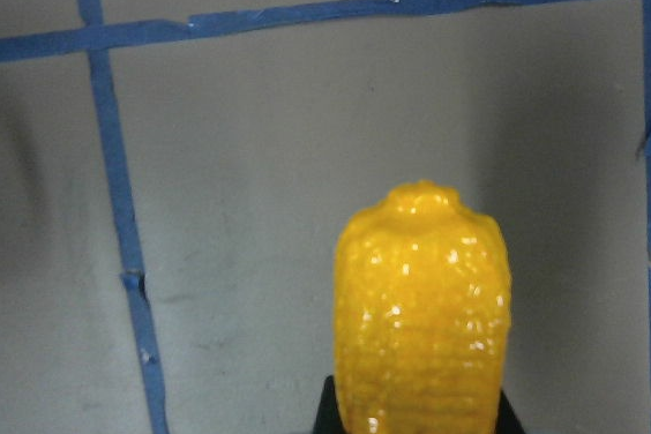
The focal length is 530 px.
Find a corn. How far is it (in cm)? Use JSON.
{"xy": [421, 277], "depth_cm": 12.2}
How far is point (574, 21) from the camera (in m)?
0.22
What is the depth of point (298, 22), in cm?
22.5
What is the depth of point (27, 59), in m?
0.23
